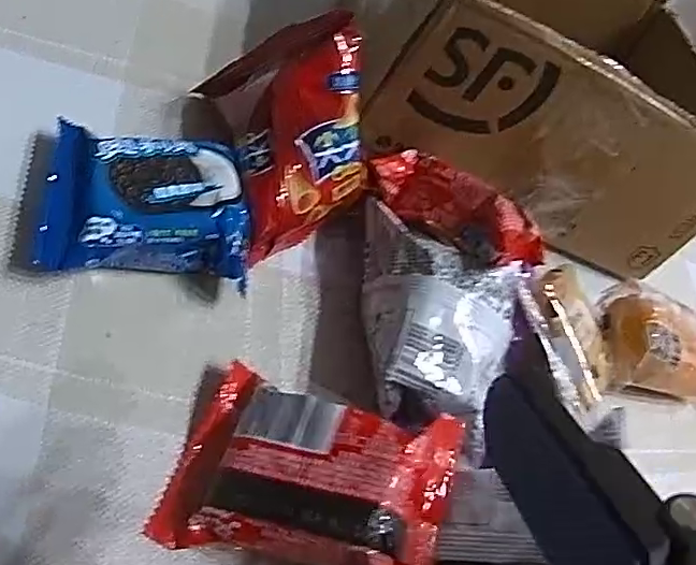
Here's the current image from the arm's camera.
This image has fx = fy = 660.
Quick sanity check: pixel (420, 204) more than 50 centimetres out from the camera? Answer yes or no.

No

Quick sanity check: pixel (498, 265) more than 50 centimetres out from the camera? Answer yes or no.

No

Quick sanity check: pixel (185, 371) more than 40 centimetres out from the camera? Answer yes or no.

No

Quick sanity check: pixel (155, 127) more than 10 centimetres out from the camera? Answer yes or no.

Yes

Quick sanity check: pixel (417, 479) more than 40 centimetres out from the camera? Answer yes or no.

No

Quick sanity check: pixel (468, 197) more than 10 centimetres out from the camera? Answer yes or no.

Yes

